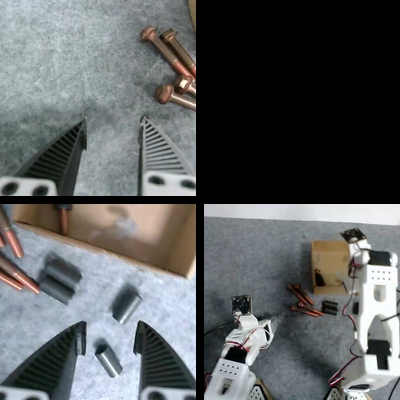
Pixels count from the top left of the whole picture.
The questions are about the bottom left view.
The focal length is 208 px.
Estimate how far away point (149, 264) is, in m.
0.216
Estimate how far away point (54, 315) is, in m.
0.225
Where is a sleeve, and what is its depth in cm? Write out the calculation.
Pixel: (108, 360)
Edge pixels: (98, 345), (119, 374)
Span in pixels = sqrt((119 - 98)**2 + (374 - 345)**2) = 36 px
Physical span ~ 3.9 cm
Depth = focal length * physical span / span in pixels = 208 * 3.9 / 36 = 22.5 cm
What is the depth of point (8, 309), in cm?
22.1
